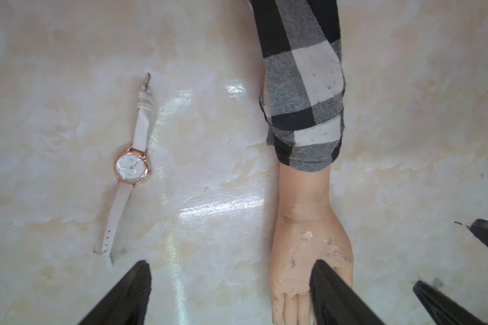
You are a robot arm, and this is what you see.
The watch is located 14.8 centimeters from the end effector's fingertips.
